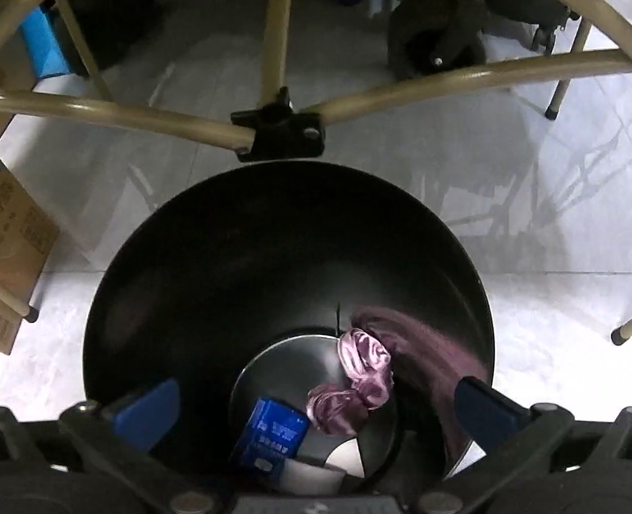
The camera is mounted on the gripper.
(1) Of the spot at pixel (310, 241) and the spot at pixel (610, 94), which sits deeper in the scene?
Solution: spot at pixel (610, 94)
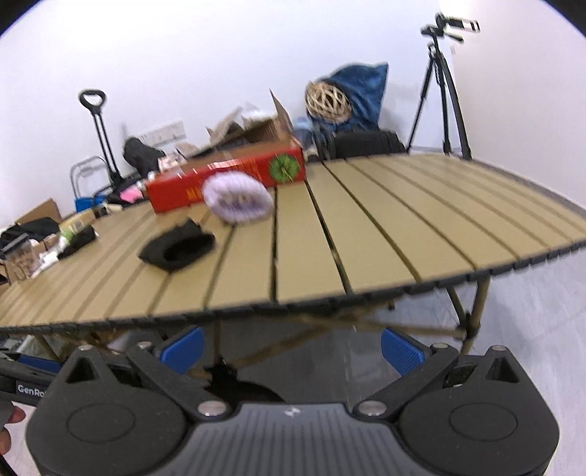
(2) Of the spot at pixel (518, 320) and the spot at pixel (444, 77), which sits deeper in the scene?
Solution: spot at pixel (444, 77)
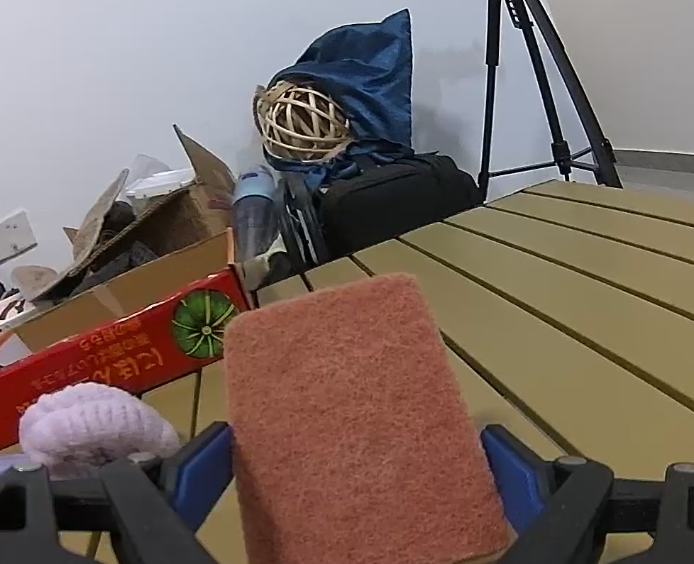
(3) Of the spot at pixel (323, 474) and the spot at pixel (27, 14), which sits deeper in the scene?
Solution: spot at pixel (27, 14)
